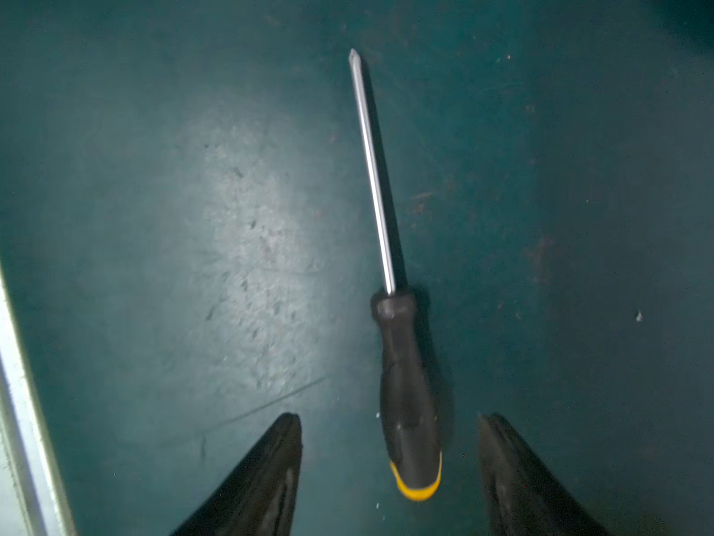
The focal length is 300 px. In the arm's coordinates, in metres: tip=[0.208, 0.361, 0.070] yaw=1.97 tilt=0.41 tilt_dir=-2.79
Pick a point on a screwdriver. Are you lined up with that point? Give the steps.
Screwdriver: pixel (409, 425)
Going straight down, the gripper lands at: (385, 372)
Gap right in the image ~ 0.011 m
Gap up in the image ~ -0.021 m
Image right, in the arm's axes = (cos(yaw), sin(yaw)) = (cos(1.97), sin(1.97)) = (-0.389, 0.921)
Image up, in the arm's axes = (-sin(yaw), cos(yaw)) = (-0.921, -0.389)
Move = gap right * image right + gap up * image up = 0.011 * (-0.389, 0.921) + (-0.021) * (-0.921, -0.389) = (0.015, 0.018) m
Goal = tip + move = (0.208, 0.361) + (0.015, 0.018) = (0.223, 0.379) m
Distance to move = sqrt(0.015**2 + 0.018**2) = 0.023 m
Lined up (within 0.02 m)? 0.023 >= 0.02, so no
